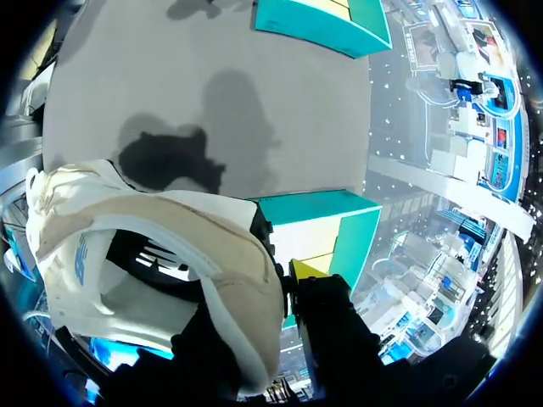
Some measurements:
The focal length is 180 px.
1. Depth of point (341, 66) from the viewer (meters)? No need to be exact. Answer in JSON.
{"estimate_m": 0.37}
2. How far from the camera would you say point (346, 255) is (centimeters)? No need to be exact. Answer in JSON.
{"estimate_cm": 50}
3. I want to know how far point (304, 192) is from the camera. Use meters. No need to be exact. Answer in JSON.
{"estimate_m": 0.45}
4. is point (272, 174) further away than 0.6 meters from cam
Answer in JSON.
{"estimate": false}
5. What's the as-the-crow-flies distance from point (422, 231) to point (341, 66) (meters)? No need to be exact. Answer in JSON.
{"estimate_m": 1.12}
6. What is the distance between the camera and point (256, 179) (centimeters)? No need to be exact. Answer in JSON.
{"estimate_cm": 40}
